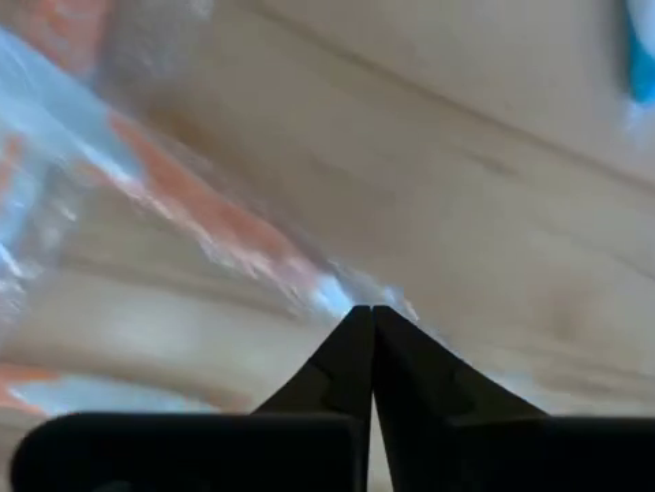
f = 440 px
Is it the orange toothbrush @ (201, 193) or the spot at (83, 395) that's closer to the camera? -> The orange toothbrush @ (201, 193).
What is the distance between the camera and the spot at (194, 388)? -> Approximately 14.2 centimetres.
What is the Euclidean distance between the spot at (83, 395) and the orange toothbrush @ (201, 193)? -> Approximately 8.7 centimetres.
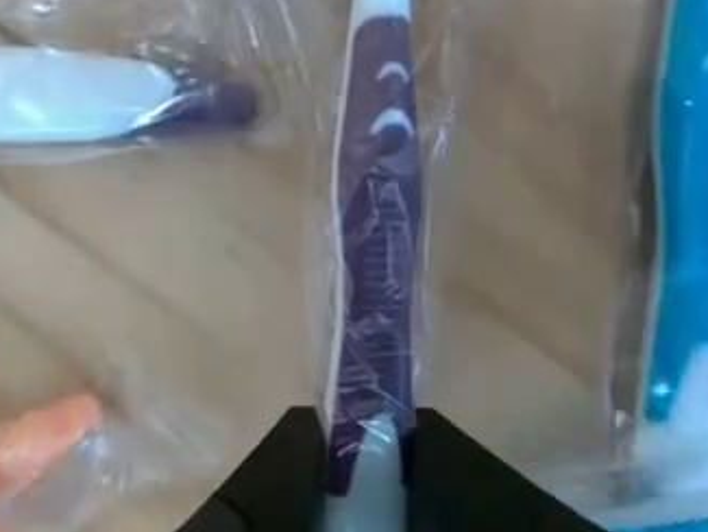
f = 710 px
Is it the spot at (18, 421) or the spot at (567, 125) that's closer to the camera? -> The spot at (567, 125).
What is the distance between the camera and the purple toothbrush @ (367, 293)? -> Approximately 9.7 centimetres.
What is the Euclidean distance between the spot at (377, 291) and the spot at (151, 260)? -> Approximately 3.6 centimetres.
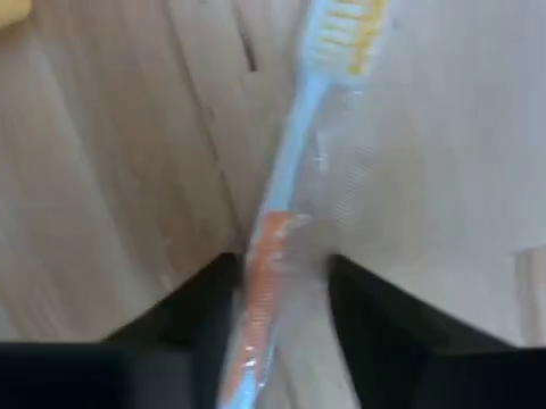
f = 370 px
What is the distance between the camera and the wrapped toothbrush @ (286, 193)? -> Approximately 9.3 centimetres.
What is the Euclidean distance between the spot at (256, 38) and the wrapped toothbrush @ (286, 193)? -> Approximately 3.7 centimetres.
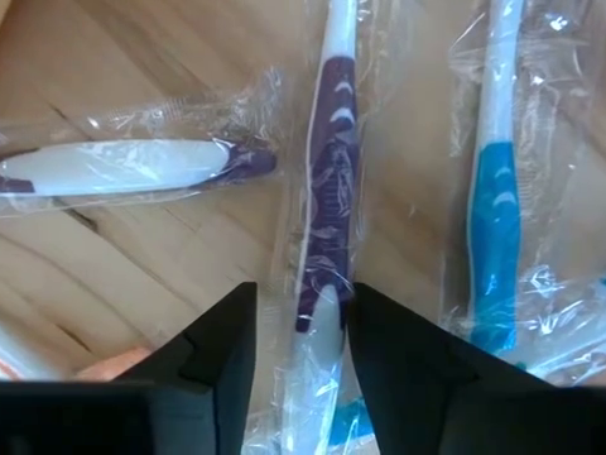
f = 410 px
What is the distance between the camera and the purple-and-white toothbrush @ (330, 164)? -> Approximately 9.5 centimetres.
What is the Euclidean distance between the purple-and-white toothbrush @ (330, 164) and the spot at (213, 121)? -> Approximately 3.0 centimetres.
